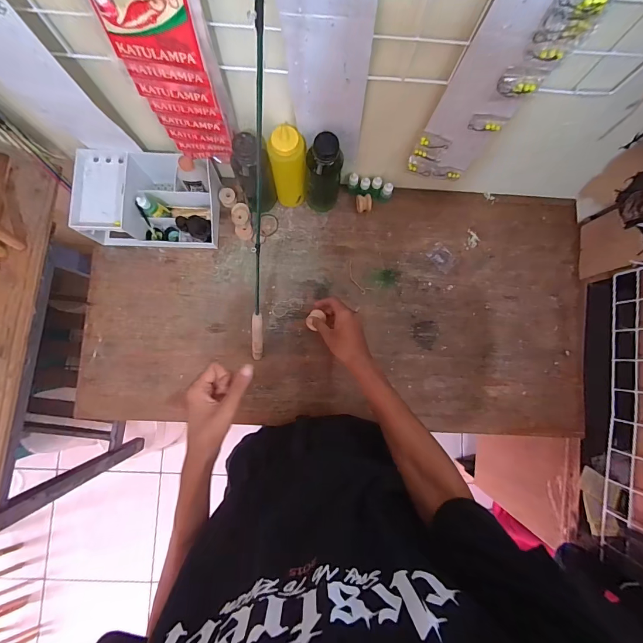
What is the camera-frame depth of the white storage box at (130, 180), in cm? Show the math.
Opposite edges: (70, 196), (219, 203)
Actual size across the view ≈ 28.3 cm
Size in the image = √((219 − 70)² + (203 − 196)²) = 149 px
Focal length ≈ 350 px
Distance from the camera = focal length × actual size / size in the image = 350 × 28.3 / 149 = 66.5 cm
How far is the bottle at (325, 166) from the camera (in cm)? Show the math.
Opposite edges: (325, 130), (324, 212)
Actual size across the view ≈ 14.7 cm
Size in the image = √((325 − 324)² + (212 − 130)²) = 82 px
Distance from the camera = focal length × actual size / size in the image = 350 × 14.7 / 82 = 62.7 cm
